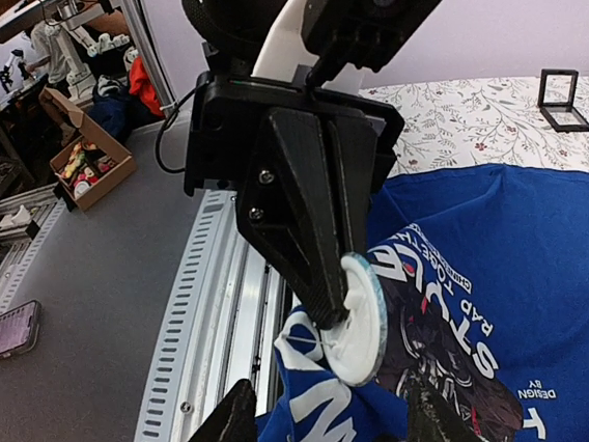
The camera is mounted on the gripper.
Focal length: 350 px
Question: What is the separation between the fingertips and the T-shirt @ (501, 263)?
Answer: Something like 11.1 inches.

